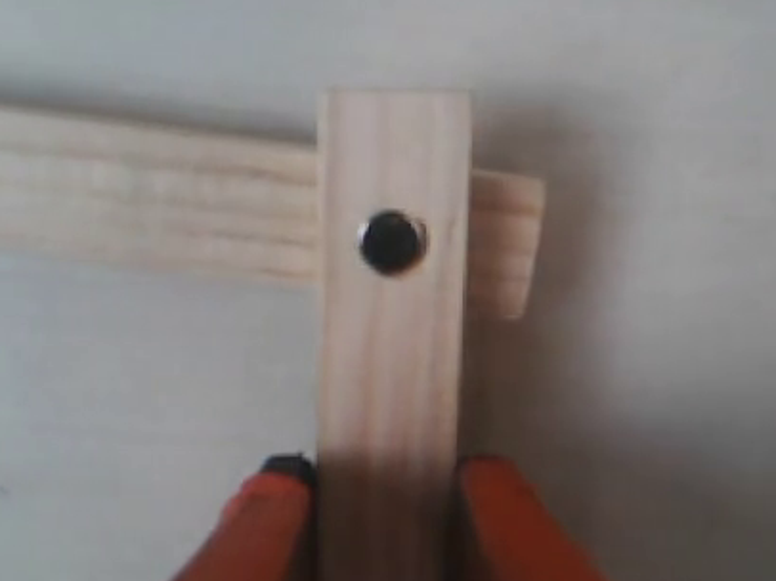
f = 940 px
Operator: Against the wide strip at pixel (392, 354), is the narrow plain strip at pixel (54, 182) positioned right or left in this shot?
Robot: left
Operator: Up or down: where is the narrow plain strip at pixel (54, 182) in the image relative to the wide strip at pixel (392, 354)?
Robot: up
